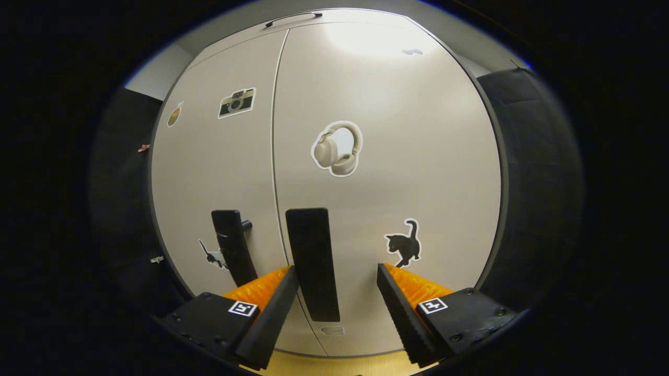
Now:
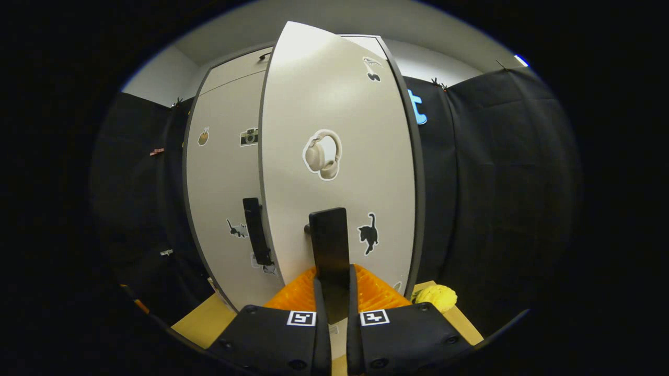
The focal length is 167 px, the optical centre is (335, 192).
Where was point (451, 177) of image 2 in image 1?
hidden
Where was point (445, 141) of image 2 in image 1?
hidden
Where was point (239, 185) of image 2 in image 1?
[219, 177]
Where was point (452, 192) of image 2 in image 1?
hidden
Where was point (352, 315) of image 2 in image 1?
on the gripper
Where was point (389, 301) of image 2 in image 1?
on the gripper
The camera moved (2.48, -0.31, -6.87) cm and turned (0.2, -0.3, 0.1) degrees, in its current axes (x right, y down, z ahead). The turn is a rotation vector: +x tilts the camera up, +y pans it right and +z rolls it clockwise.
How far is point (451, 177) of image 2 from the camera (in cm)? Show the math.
In image 1: hidden, so can't triangulate
Depth by eye ≈ 52.2 cm
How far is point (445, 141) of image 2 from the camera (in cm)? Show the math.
In image 1: hidden, so can't triangulate
Depth by eye ≈ 50.7 cm
